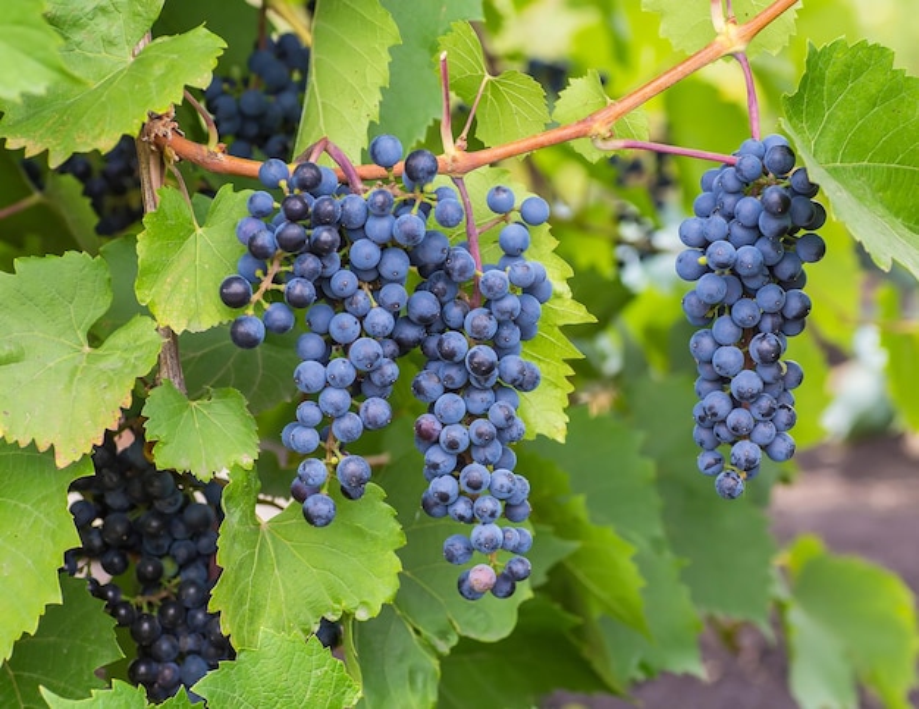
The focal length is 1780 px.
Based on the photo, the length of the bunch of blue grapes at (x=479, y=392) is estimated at 7.2 inches.
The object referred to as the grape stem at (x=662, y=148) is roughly 2.6 inches long.
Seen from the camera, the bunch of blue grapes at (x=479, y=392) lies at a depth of 31.1 inches.
